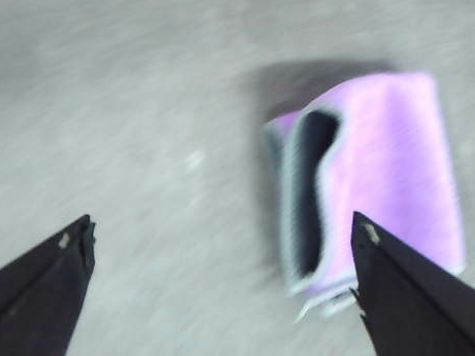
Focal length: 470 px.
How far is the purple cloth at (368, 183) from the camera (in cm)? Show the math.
Real size ≈ 11.0 cm
Endpoints: (281, 201), (451, 167)
Size in the image = √((451 - 281)² + (201 - 167)²) = 173 px
Depth = focal length × real size / size in the image = 470 × 11.0 / 173 = 29.9 cm
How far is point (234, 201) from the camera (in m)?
0.28
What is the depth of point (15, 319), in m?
0.08
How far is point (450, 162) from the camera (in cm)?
33.2
